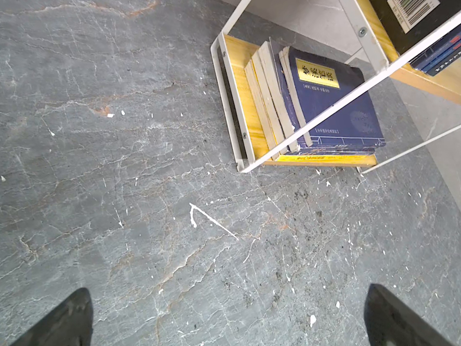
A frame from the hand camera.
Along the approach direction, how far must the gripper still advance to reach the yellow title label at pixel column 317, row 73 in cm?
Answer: Looks like 32.4 cm.
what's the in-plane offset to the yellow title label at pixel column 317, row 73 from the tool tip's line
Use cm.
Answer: The move is 12.2 cm right and 0.5 cm up.
